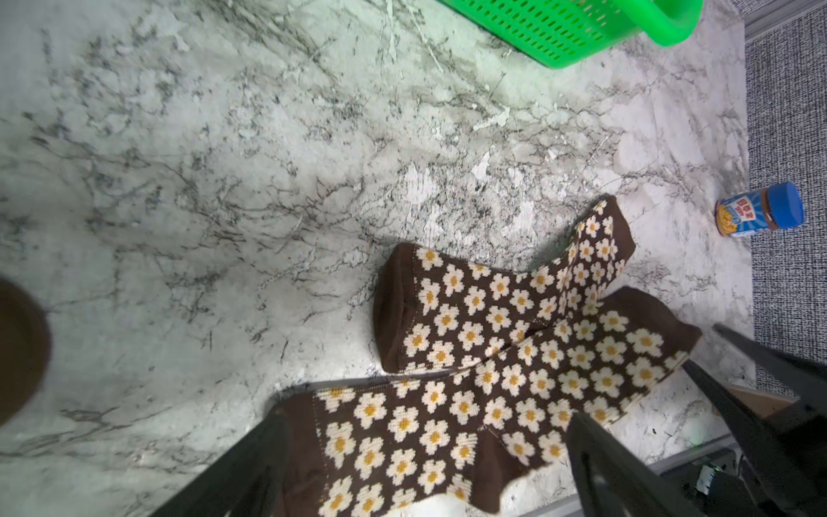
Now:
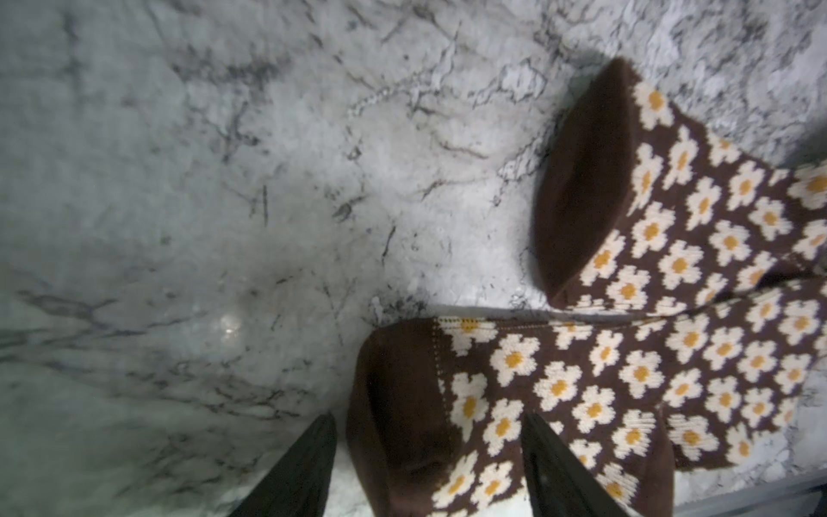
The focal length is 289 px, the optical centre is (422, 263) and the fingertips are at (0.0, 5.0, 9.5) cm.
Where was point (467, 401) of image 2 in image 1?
[338, 440]
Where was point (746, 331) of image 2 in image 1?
[522, 366]
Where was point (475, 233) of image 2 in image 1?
[338, 337]
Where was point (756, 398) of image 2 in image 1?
[556, 409]
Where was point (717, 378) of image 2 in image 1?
[520, 401]
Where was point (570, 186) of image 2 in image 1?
[386, 305]
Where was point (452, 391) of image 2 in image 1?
[326, 435]
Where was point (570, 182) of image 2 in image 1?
[386, 303]
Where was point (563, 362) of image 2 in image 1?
[404, 406]
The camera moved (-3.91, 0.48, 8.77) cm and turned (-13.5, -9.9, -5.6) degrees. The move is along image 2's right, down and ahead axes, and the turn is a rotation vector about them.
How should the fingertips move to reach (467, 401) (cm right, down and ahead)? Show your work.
In image 1: (338, 440)
Lens distortion: small
With the camera's turn undone = (338, 440) rotated by (13.5, 9.9, 5.6) degrees = (384, 347)
Shift in x = 384 − 467 = -83 px
Pixels from centre = 384 − 422 = -38 px
Depth = (focal length × move right − pixels from centre × move ahead) ÷ shift = (289 × (-3.91) − (-38) × 8.77) ÷ (-83) = (-1129.99 − (-333.26)) ÷ (-83) = -796.73 ÷ (-83) = 9.6 cm
Right of the camera ≈ 1.5 cm
Down from the camera ≈ 4.3 cm
Offset = (right, down, depth) − fingertips = (1.5, 4.3, 9.6) − (0.0, 5.0, 9.5) = (1.5, -0.7, 0.1) cm
Between the fingers? yes
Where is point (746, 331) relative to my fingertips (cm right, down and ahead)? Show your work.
In image 1: (522, 366)
Lens distortion: small
With the camera's turn undone = (522, 366) rotated by (13.5, 9.9, 5.6) degrees = (566, 310)
Shift in x = 566 − 746 = -180 px
Pixels from centre = 566 − 422 = 144 px
Depth = (focal length × move right − pixels from centre × move ahead) ÷ shift = (289 × (-3.91) − 144 × 8.77) ÷ (-180) = (-1129.99 − 1262.88) ÷ (-180) = -2392.87 ÷ (-180) = 13.3 cm
Right of the camera ≈ 15.0 cm
Down from the camera ≈ 2.9 cm
Offset = (right, down, depth) − fingertips = (15.0, 2.9, 13.3) − (0.0, 5.0, 9.5) = (15.0, -2.1, 3.8) cm
Between the fingers? no
